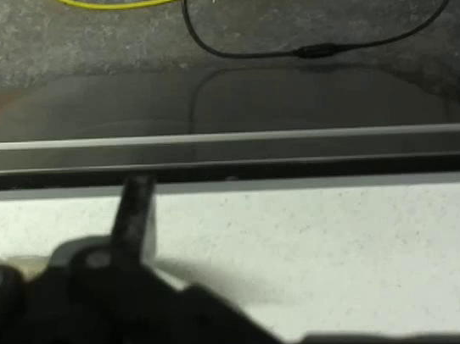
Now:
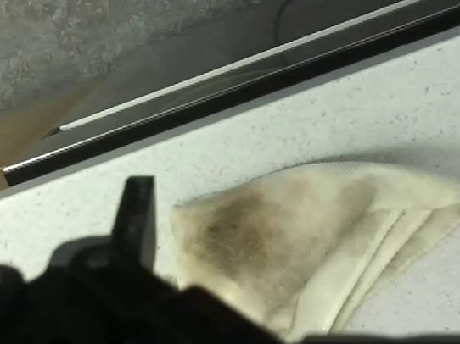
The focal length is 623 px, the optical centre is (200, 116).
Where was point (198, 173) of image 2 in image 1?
[25, 236]
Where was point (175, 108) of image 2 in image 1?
[30, 172]
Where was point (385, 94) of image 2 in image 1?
[195, 218]
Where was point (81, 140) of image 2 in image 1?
out of view
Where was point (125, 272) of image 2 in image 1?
on the gripper
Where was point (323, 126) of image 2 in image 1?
hidden
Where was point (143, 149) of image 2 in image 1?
out of view
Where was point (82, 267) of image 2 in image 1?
on the gripper
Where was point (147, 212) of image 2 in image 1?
on the gripper
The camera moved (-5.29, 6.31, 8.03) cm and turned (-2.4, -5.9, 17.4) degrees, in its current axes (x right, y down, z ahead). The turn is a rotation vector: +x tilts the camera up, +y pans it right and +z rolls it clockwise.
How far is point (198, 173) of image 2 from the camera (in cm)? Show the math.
Match in image 1: (25, 236)
Lens distortion: small
With the camera's turn undone = (25, 236) rotated by (2.4, 5.9, -17.4) degrees = (131, 243)
Disparity in y = 243 − 173 = 70 px
Pixels from centre = 243 − 116 = 127 px
Depth = (focal length × move down − pixels from centre × move ahead) / disparity = (623 × 6.31 − 127 × 8.03) / 70 = (3931.13 − 1019.81) / 70 = 2911.32 / 70 = 41.6 cm
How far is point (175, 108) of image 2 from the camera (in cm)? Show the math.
Match in image 1: (30, 172)
Lens distortion: small
With the camera's turn undone = (30, 172) rotated by (2.4, 5.9, -17.4) degrees = (117, 183)
Disparity in y = 183 − 108 = 75 px
Pixels from centre = 183 − 116 = 67 px
Depth = (focal length × move down − pixels from centre × move ahead) / disparity = (623 × 6.31 − 67 × 8.03) / 75 = (3931.13 − 538.01) / 75 = 3393.12 / 75 = 45.2 cm
